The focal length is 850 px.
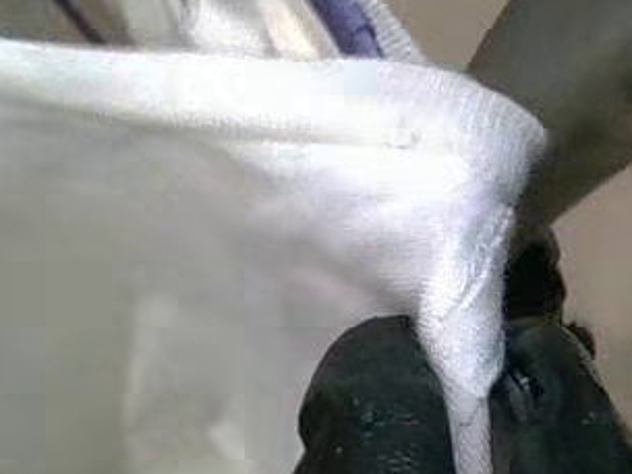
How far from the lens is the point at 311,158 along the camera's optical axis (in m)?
0.09

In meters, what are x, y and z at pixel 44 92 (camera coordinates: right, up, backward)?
(-0.034, 0.018, -0.108)

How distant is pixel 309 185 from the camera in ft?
0.29

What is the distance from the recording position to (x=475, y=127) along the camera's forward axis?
8.0cm

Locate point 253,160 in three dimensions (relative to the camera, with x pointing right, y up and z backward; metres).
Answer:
(-0.007, 0.008, -0.092)

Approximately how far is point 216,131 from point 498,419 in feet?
0.14

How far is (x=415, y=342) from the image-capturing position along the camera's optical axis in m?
0.08

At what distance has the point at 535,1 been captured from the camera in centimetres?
37.8

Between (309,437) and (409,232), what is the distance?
0.02 metres

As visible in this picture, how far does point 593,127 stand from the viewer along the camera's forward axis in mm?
385

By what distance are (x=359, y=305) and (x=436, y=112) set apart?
0.076 ft

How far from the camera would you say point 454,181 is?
0.263 feet

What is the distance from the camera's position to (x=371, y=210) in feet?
0.28

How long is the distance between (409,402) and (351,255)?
0.02m

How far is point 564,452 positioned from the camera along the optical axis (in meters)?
0.06

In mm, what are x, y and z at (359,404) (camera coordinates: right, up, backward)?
(4, -15, -70)

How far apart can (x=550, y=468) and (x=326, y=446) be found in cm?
1.8
